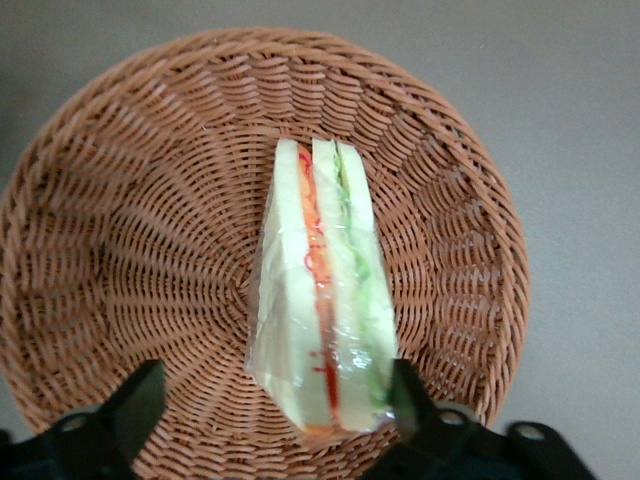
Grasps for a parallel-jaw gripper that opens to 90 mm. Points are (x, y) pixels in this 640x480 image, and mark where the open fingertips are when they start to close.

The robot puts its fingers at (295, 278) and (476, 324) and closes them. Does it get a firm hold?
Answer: No

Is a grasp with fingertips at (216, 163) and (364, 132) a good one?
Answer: No

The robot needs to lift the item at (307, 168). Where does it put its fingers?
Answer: [[242, 250], [421, 307]]

